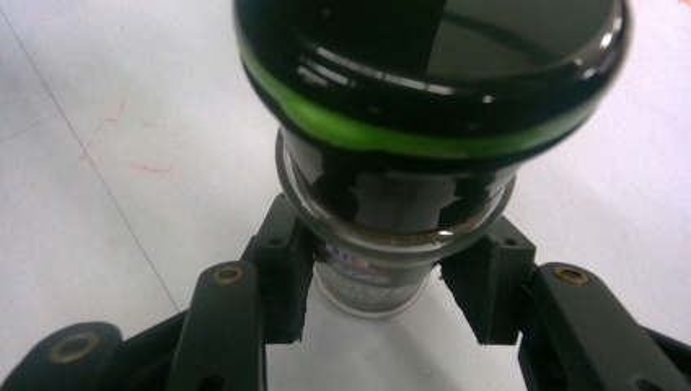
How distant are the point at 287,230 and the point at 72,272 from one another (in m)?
0.105

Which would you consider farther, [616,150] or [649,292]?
[616,150]

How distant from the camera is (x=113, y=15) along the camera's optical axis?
194 mm

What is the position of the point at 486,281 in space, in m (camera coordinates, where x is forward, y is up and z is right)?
(0.073, -0.018, 0.030)

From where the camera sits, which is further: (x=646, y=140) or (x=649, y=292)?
(x=646, y=140)

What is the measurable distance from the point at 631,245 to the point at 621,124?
60 millimetres

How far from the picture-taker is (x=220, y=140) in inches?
6.13

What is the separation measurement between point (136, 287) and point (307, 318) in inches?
2.51

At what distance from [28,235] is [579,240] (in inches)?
8.37

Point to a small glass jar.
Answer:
(424,90)

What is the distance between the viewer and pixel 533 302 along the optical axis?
67 millimetres

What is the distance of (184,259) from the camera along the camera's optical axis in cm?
13.1

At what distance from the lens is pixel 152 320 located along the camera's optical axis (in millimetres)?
122

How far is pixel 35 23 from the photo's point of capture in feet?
0.626

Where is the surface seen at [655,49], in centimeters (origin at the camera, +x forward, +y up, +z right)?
(18.1, 7.6, 16.0)

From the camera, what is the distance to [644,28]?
7.42 inches

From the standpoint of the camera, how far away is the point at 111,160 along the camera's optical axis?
0.152 m
